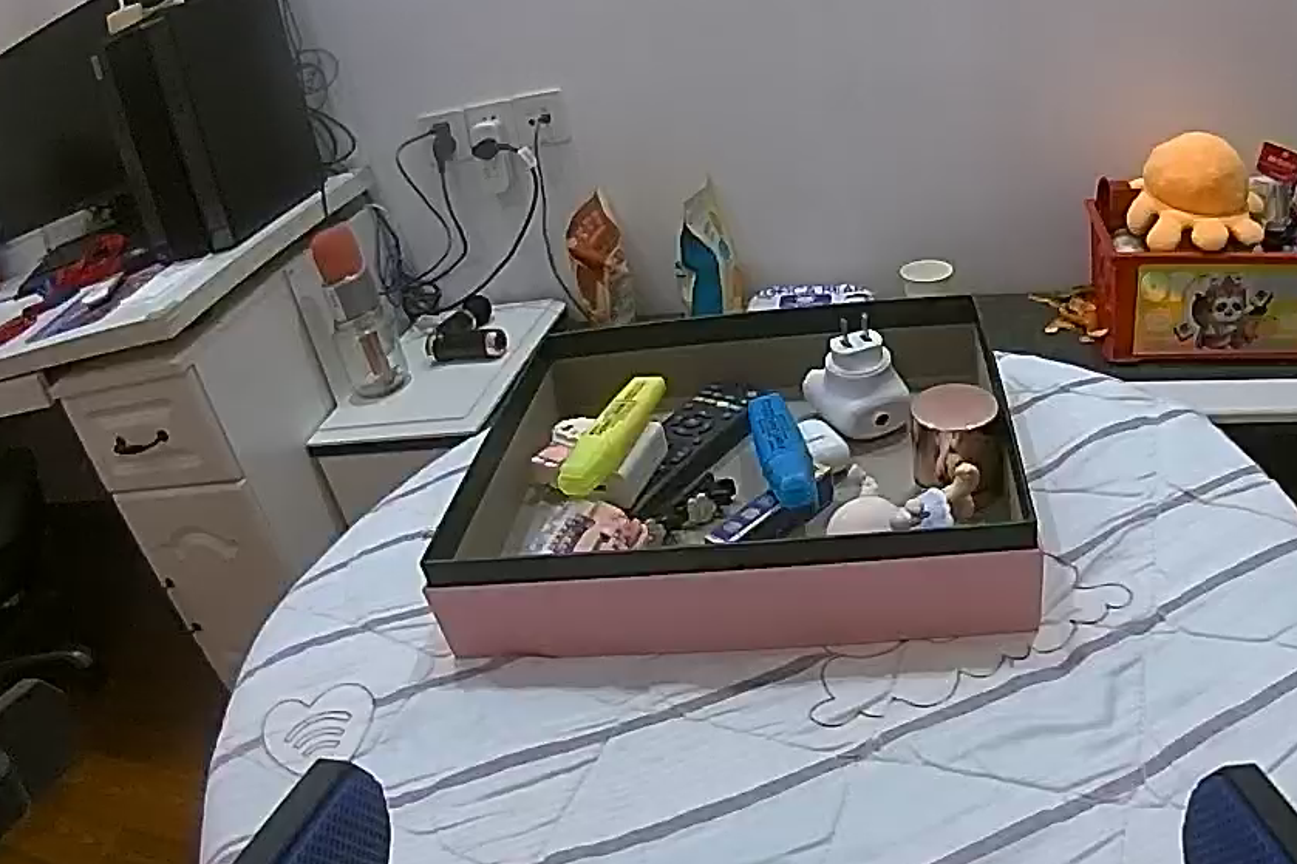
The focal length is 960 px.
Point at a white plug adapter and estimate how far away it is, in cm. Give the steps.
Position in the image: (857, 384)
Edge pixels: (833, 339), (876, 437)
Span in the image = √((876 - 833)² + (437 - 339)²) = 107 px
Actual span ≈ 6.1 cm
Distance = focal length · actual span / span in the image = 960 · 6.1 / 107 = 54.7 cm
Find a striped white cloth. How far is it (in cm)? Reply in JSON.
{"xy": [799, 836], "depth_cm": 34.7}
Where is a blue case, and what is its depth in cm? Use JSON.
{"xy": [779, 450], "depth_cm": 49.6}
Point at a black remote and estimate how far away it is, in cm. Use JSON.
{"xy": [699, 427], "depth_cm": 56.0}
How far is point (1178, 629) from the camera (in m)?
0.401
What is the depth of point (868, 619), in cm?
42.0
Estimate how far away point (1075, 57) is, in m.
1.207
